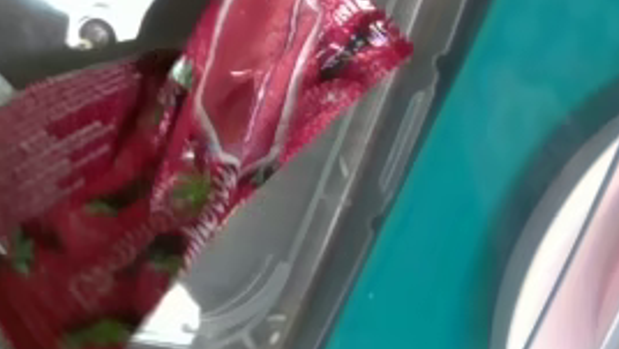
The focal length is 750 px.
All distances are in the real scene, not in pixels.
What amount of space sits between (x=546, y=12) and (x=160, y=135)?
143mm

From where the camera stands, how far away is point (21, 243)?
0.486 ft

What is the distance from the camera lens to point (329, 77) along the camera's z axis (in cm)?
19.6

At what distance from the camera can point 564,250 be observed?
0.871 ft

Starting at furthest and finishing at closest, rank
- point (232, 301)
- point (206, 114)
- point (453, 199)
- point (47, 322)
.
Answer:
point (453, 199) > point (232, 301) > point (206, 114) > point (47, 322)

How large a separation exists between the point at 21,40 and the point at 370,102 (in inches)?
3.98

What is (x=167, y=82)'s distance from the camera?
0.18 meters

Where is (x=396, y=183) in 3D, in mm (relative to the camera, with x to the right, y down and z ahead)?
(27, 3, 245)

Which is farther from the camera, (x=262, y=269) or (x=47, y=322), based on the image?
(x=262, y=269)

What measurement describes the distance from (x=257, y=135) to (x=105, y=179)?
4.1 centimetres

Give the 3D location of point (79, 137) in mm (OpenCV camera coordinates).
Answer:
(-50, -8, 162)

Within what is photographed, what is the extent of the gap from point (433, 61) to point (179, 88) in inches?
3.63

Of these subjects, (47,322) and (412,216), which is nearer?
(47,322)

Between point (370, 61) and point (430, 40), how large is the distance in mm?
42

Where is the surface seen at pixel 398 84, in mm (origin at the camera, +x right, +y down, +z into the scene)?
(27, -27, 234)

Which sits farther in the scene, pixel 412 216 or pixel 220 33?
pixel 412 216

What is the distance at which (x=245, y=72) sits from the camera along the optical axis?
0.608 ft

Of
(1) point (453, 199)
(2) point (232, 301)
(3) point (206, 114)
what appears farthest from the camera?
(1) point (453, 199)

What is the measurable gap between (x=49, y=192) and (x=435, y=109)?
13.1 centimetres

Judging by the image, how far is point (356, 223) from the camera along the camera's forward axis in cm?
24.2

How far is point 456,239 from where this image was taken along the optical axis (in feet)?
0.86

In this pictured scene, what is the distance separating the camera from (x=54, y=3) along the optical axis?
0.19 m

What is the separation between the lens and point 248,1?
7.25 inches
